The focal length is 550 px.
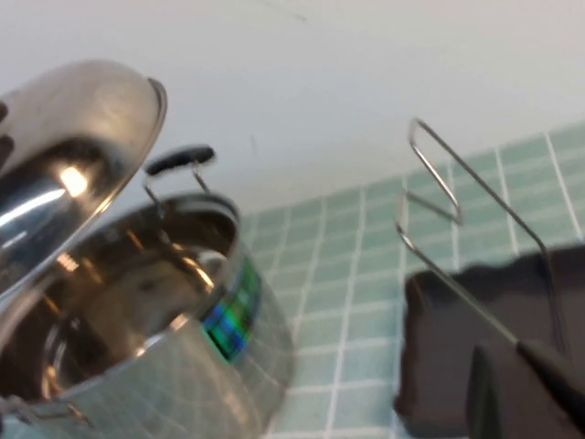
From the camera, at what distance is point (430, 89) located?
1.906 feet

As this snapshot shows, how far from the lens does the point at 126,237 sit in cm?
52.8

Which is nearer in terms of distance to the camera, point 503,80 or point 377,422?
point 377,422

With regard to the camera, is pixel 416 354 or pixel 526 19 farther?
pixel 526 19

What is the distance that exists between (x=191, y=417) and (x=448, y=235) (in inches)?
11.54

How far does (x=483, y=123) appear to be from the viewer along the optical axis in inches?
23.46

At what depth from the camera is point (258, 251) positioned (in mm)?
649

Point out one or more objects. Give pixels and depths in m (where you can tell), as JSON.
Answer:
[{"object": "lid", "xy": [64, 146]}, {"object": "pot", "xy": [137, 311], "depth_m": 0.544}, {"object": "rack", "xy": [460, 290], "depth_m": 0.461}]

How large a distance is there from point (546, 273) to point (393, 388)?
0.492 ft

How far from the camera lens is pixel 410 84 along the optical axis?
581 mm

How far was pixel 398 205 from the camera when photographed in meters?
0.602

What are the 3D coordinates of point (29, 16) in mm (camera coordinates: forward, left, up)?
(601, 281, 231)

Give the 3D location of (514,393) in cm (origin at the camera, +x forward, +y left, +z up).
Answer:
(9.2, -3.7, -2.7)

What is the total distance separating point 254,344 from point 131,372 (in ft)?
0.327

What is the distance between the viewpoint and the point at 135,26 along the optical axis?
590 millimetres

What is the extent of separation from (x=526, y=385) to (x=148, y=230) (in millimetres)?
468

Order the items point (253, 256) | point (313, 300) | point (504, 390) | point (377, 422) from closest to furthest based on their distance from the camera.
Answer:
point (504, 390) < point (377, 422) < point (313, 300) < point (253, 256)

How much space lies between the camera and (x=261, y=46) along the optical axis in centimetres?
58.1
